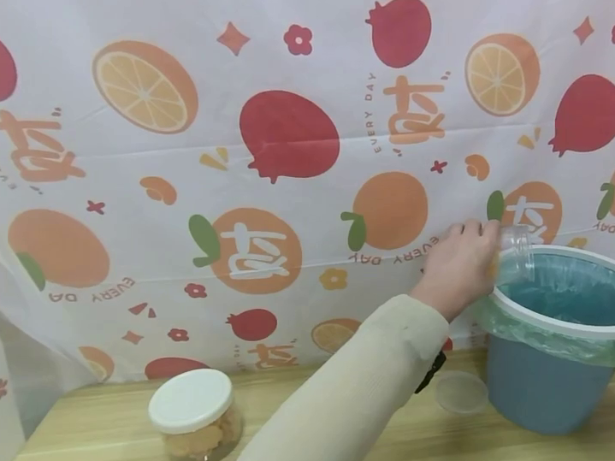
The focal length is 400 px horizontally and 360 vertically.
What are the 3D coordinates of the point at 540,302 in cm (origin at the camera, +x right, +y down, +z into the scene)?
(37.6, 12.9, 59.4)

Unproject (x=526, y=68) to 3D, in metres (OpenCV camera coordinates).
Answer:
(0.272, -0.226, 0.469)

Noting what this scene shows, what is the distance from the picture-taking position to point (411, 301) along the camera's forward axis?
0.35m

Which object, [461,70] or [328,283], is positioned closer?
[461,70]

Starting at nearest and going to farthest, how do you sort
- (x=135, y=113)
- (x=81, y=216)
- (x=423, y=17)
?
1. (x=423, y=17)
2. (x=135, y=113)
3. (x=81, y=216)

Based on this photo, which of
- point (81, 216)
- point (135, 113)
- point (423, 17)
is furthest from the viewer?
point (81, 216)

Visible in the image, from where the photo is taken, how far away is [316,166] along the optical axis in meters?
0.52

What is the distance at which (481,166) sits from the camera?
530 mm

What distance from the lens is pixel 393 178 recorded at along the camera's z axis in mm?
534

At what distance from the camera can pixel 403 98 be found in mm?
488

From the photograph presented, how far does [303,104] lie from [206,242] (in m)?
0.24

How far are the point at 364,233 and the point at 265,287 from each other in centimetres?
17.2

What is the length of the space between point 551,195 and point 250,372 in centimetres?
60.1

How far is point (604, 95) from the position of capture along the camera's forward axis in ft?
1.63

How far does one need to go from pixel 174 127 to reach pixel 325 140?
171mm

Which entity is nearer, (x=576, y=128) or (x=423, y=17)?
(x=423, y=17)

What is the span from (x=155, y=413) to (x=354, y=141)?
452 mm

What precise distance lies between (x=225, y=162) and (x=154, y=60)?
0.13m

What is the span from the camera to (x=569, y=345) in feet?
1.35

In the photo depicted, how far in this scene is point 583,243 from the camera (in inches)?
24.27

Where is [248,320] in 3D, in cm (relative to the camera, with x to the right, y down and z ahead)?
(-8.9, 15.6, 65.4)

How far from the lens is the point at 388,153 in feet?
1.70

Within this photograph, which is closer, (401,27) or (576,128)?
(401,27)
